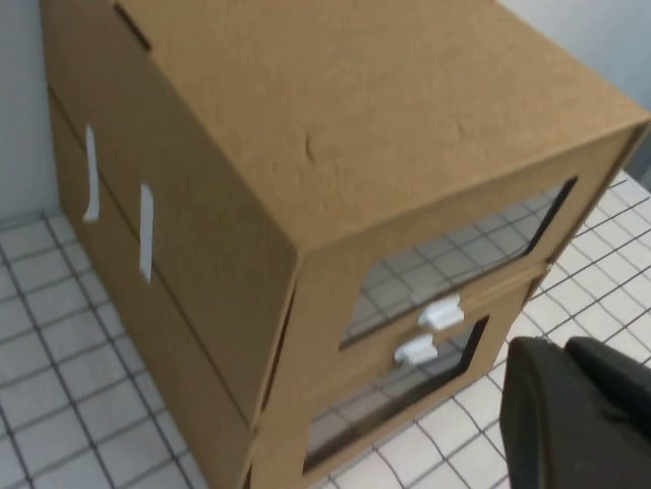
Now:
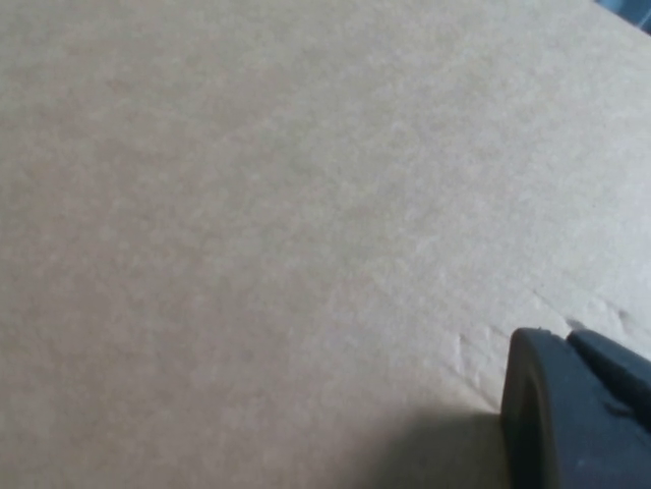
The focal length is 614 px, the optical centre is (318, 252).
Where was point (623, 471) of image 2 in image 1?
on the gripper
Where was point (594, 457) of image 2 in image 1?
on the gripper
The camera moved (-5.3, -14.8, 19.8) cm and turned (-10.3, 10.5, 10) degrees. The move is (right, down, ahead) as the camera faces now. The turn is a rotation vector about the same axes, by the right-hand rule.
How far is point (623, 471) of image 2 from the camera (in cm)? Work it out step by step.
Match in image 1: it moves with the camera, so can't triangulate
Depth ≈ 7.3 cm
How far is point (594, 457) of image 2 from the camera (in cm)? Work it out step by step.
Match in image 1: it moves with the camera, so can't triangulate
Depth ≈ 7.6 cm
